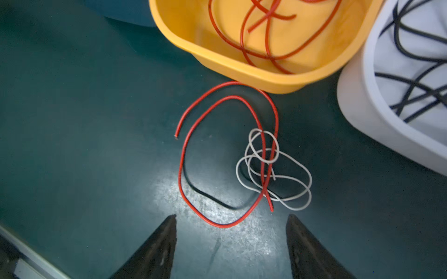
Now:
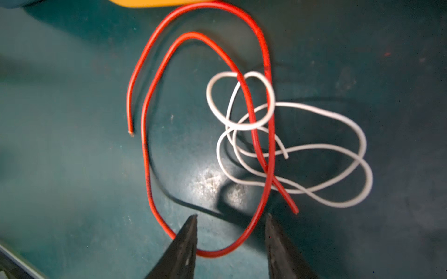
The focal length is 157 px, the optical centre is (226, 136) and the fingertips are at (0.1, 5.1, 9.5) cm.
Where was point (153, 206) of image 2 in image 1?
[180, 187]
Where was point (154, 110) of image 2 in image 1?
[198, 128]
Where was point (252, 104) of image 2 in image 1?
[265, 146]
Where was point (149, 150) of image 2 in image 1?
[186, 151]
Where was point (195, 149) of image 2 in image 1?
[219, 160]
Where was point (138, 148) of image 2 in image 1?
[177, 148]
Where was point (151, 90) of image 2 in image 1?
[203, 116]
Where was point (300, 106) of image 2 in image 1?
[287, 156]
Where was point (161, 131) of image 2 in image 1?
[199, 142]
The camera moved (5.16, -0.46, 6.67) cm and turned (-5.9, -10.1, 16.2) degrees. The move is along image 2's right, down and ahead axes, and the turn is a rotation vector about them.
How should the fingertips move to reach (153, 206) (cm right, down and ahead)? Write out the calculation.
Same point in image 1: (180, 187)
Lens distortion: small
With the camera's turn undone = (180, 187) rotated by (5.9, 10.1, -16.2) degrees = (222, 175)
Disparity in x = 222 - 153 = 69 px
Pixels from centre = 222 - 226 = -4 px
Depth = (focal length * move right - pixels from centre * move ahead) / disparity = (157 * 5.16 - (-4) * 6.67) / 69 = (810.12 - (-26.68)) / 69 = 836.8 / 69 = 12.1 cm
Right of the camera: about -5.7 cm
Down from the camera: about 5.0 cm
Offset = (right, down, depth) - fingertips = (-5.7, 5.0, 12.1) - (0.1, 5.1, 9.5) = (-5.8, -0.1, 2.6) cm
Is that point where the fingertips would close? no
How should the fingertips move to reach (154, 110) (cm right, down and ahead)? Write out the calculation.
Same point in image 1: (198, 128)
Lens distortion: small
With the camera's turn undone = (198, 128) rotated by (5.9, 10.1, -16.2) degrees = (222, 116)
Disparity in x = 222 - 154 = 68 px
Pixels from centre = 222 - 226 = -4 px
Depth = (focal length * move right - pixels from centre * move ahead) / disparity = (157 * 5.16 - (-4) * 6.67) / 68 = (810.12 - (-26.68)) / 68 = 836.8 / 68 = 12.3 cm
Right of the camera = (x - centre x) * depth / focal length = (154 - 226) * 12.3 / 157 = -5.6 cm
Down from the camera = (y - centre y) * depth / focal length = (110 - 136) * 12.3 / 157 = -2.0 cm
Offset = (right, down, depth) - fingertips = (-5.6, -2.0, 12.3) - (0.1, 5.1, 9.5) = (-5.7, -7.1, 2.8) cm
Is that point where the fingertips would close? no
